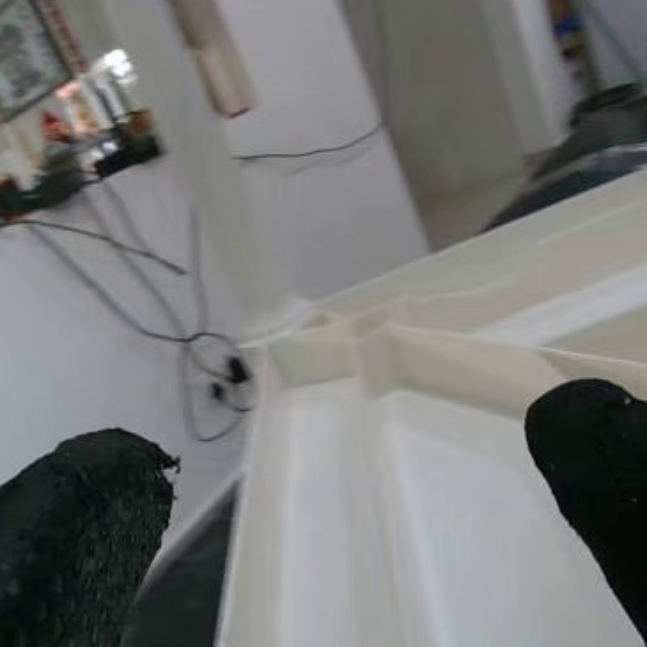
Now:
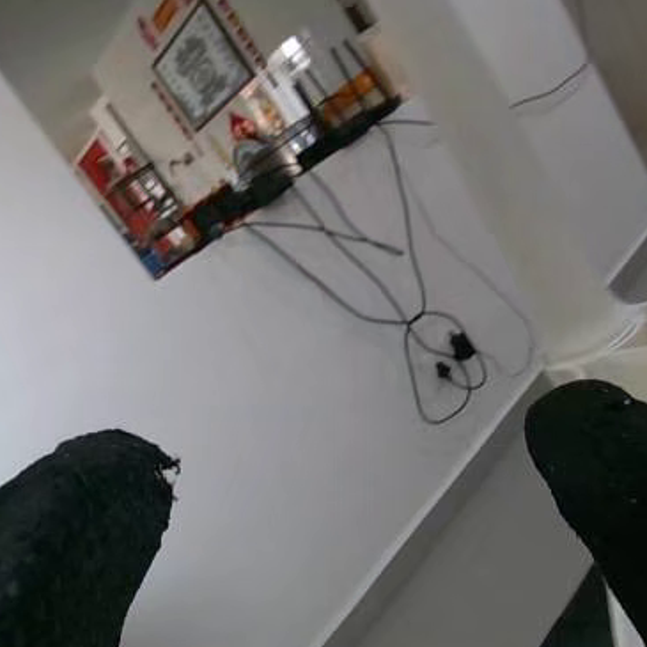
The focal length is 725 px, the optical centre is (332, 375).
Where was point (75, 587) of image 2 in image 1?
on the gripper
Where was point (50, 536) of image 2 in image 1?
on the gripper
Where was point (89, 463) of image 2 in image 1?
on the gripper
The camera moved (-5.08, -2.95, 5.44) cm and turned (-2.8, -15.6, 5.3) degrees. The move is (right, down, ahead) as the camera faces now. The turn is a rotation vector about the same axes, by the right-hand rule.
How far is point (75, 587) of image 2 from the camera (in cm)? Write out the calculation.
Match in image 1: it moves with the camera, so can't triangulate
Depth by eye ≈ 7.3 cm
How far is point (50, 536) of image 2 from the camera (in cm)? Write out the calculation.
Match in image 1: it moves with the camera, so can't triangulate
Depth by eye ≈ 7.2 cm
